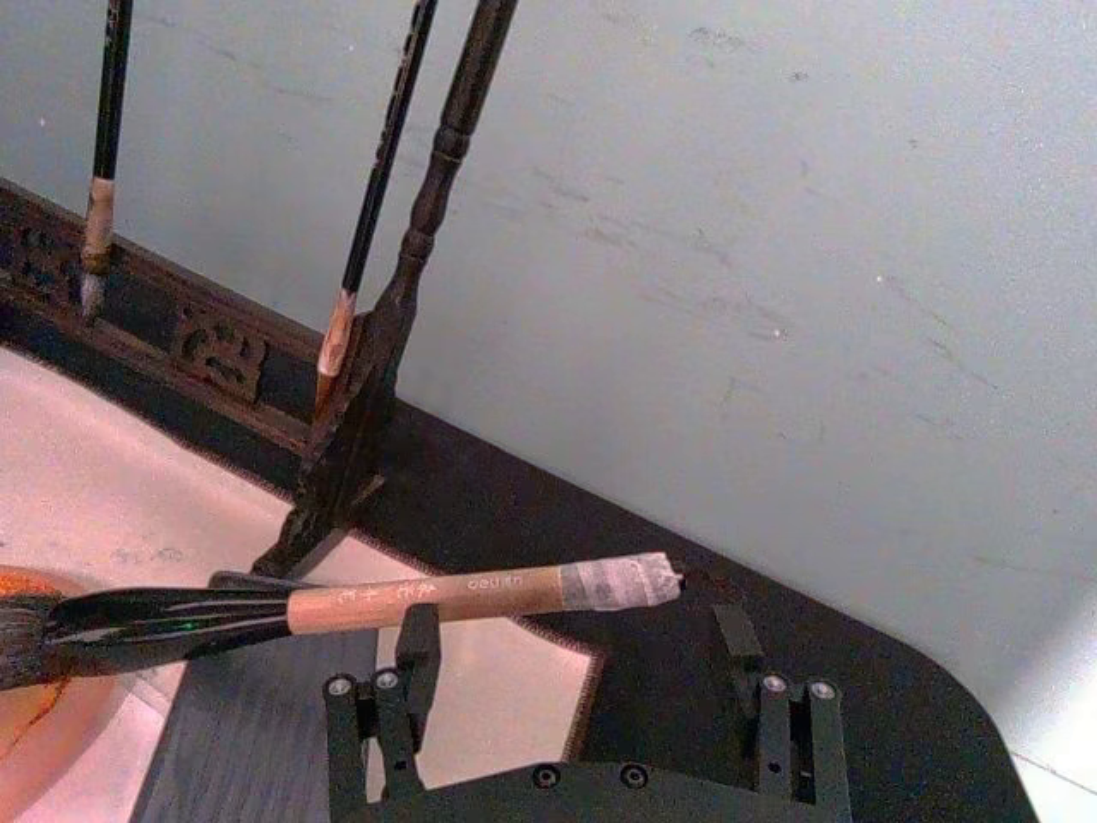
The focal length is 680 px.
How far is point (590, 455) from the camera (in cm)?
47.2
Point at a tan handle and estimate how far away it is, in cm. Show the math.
Position in the image: (516, 592)
Edges: (289, 611), (560, 589)
Size in the image = sqrt((560 - 289)^2 + (611 - 589)^2) = 272 px
Actual size ≈ 8.0 cm
Depth = focal length * actual size / size in the image = 680 * 8.0 / 272 = 20.0 cm
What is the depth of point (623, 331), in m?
0.435
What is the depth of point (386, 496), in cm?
38.7
